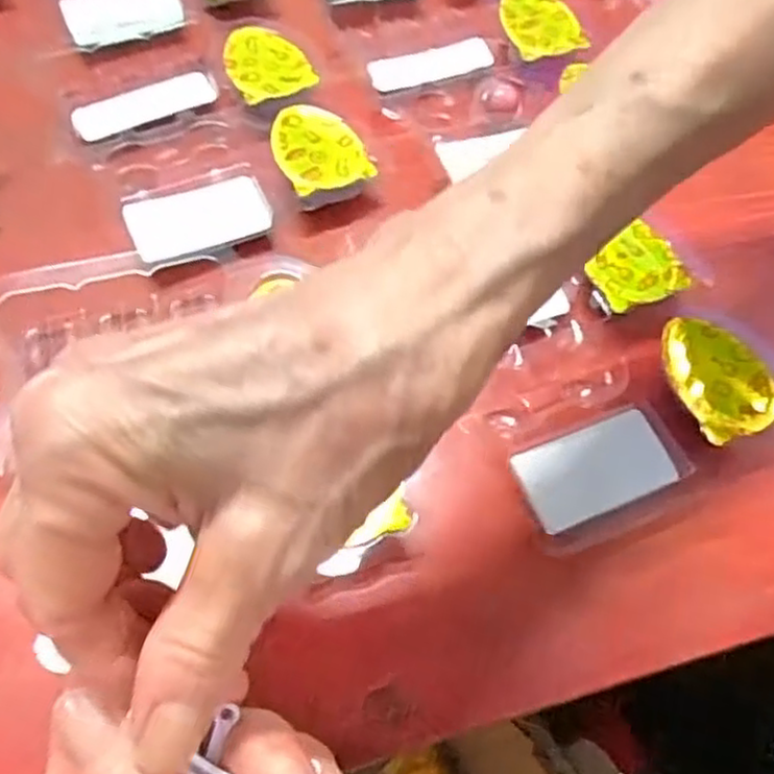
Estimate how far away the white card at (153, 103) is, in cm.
35.7
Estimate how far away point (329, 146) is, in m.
0.33
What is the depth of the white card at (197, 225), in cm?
32.0
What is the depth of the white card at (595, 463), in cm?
26.3
